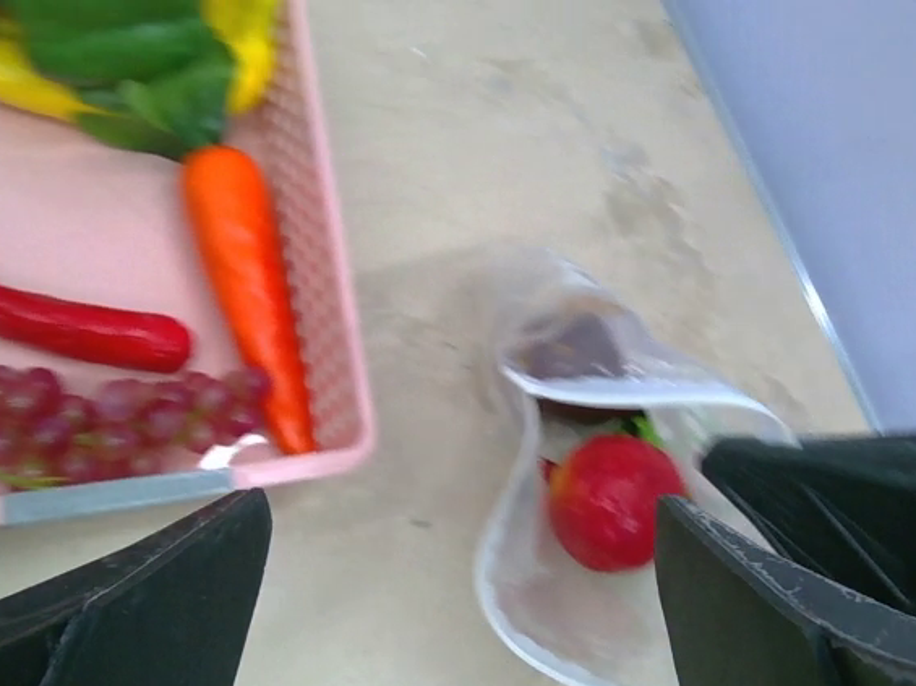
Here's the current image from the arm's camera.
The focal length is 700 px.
hmm, the carrot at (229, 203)... left of my hand or right? Tell me briefly. -> That's left.
Distance of the carrot from the lens? (Unit: inches) Roughly is fine. Tell me briefly. -> 14 in from the camera.
Looking at the gripper, is the basket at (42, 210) off to its left or its right? Tell me briefly. -> Left!
Along the gripper's pointing direction, how far is the fingertip plane from the red round fruit at (612, 482)? (Unit: inches) Roughly is fine. Tell me briefly. -> 5 in along the approach axis.
